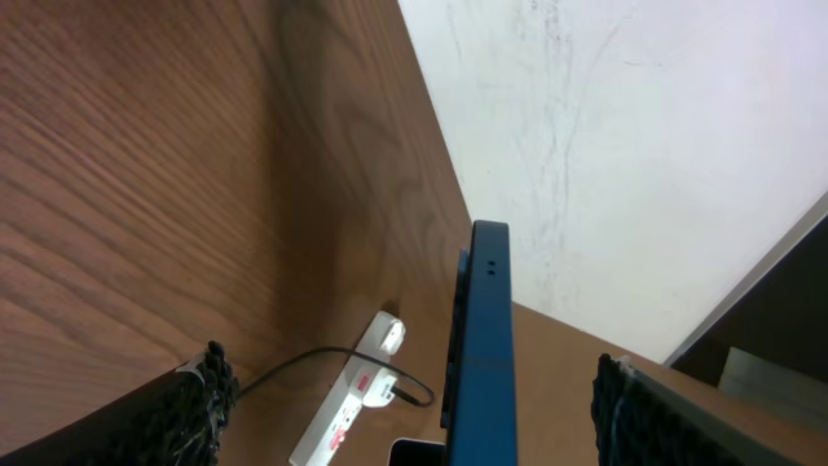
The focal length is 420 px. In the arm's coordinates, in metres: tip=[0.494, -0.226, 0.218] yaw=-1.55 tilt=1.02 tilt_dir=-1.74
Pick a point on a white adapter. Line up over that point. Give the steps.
White adapter: pixel (366, 381)
Spot straight below the gripper: (4, 152)
Error right in the image: about 0.173 m
Error up in the image: about -0.337 m
Image right, in the arm's axes = (cos(yaw), sin(yaw)) = (cos(-1.55), sin(-1.55)) = (0.021, -1.000)
Image up, in the arm's axes = (-sin(yaw), cos(yaw)) = (1.000, 0.021)
Move = error right * image right + error up * image up = 0.173 * (0.021, -1.000) + (-0.337) * (1.000, 0.021) = (-0.333, -0.180) m
Target = tip + move = (0.494, -0.226) + (-0.333, -0.180) = (0.161, -0.406) m
Distance to move = sqrt((-0.333)^2 + (-0.180)^2) = 0.379 m
Already lined up (within 0.02 m)? 0.379 >= 0.02, so no
